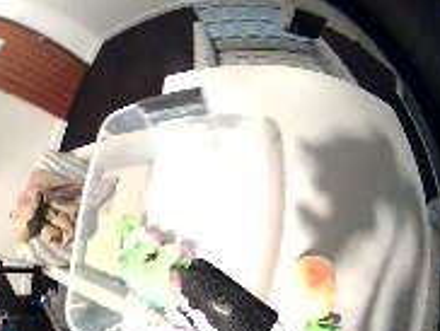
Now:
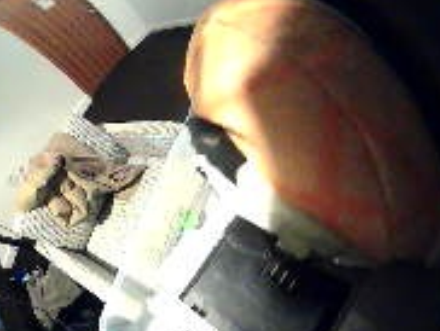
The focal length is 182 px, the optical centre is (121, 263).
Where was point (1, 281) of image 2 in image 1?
[17, 305]
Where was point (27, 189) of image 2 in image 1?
[21, 224]
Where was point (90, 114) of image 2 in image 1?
[68, 137]
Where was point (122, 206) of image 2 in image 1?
[106, 218]
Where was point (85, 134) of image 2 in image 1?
[58, 164]
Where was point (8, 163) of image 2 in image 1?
[6, 201]
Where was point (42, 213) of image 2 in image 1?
[38, 241]
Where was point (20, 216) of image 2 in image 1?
[20, 247]
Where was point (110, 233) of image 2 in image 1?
[100, 244]
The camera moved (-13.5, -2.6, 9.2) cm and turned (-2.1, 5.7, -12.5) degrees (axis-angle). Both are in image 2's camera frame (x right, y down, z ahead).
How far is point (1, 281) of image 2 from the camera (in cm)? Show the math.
In image 1: (17, 305)
Lens distortion: too large to triangulate
Depth by eye ~ 73.9 cm
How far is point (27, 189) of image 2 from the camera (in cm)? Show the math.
In image 1: (21, 224)
Lens distortion: too large to triangulate
Depth by eye ~ 65.1 cm
